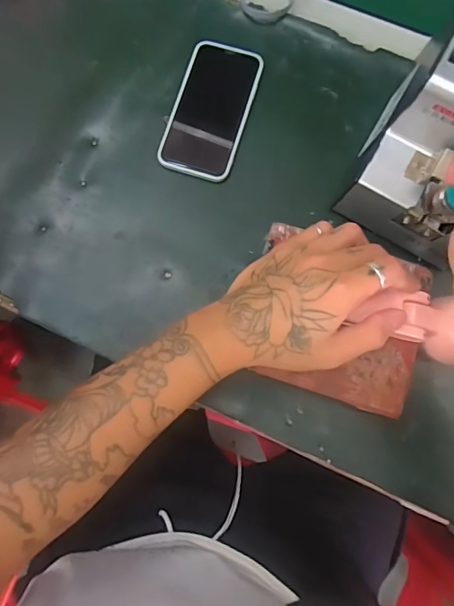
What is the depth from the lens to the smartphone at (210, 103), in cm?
45.7
